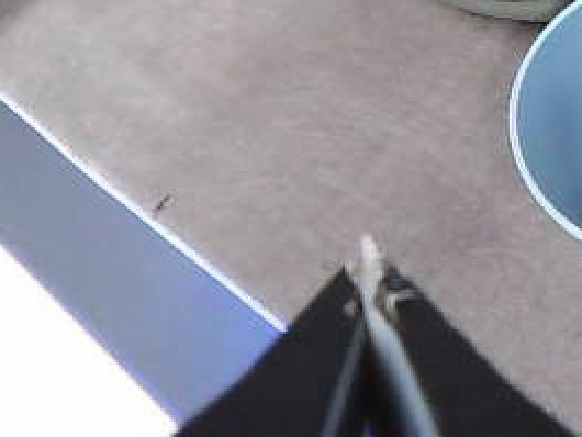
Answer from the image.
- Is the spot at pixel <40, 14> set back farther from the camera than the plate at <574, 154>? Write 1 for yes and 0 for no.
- 1
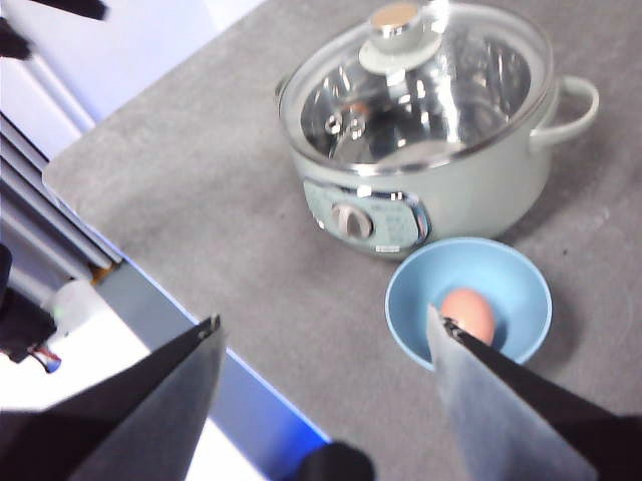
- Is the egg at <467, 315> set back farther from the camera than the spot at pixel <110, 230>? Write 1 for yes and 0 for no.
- 0
